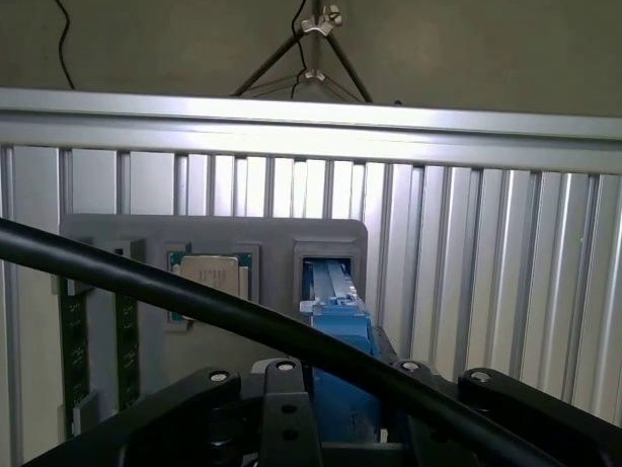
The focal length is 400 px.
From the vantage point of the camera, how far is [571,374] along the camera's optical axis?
0.284m

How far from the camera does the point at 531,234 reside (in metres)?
0.276

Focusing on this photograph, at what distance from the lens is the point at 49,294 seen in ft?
0.897

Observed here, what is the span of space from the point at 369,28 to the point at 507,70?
1.328 ft

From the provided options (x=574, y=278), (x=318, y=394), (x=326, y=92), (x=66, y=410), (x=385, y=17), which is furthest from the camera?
(x=385, y=17)

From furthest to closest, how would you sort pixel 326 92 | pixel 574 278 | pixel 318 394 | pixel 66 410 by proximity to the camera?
pixel 326 92, pixel 574 278, pixel 66 410, pixel 318 394

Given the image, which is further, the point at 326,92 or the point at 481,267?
the point at 326,92

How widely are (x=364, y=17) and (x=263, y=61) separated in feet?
0.998

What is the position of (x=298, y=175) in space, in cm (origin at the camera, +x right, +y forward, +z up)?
(-0.9, 26.9, 3.9)

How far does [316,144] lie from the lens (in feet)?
0.878

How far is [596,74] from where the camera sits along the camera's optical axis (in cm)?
112.5

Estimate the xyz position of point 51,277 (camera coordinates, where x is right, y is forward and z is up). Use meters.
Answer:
(-0.169, 0.255, -0.028)

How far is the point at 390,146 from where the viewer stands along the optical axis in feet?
0.882

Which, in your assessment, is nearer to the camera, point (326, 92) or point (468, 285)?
point (468, 285)

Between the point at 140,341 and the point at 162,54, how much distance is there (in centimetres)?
103.1

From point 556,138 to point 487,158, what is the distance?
49mm

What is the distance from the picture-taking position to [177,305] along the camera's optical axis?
0.076 meters

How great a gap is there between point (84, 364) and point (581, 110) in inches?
52.57

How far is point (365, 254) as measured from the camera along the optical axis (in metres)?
0.266

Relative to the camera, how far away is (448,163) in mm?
270

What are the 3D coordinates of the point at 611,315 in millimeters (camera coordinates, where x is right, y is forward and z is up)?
(213, 281, -58)

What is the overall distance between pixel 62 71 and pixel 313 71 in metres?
0.694

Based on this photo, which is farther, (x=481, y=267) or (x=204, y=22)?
(x=204, y=22)
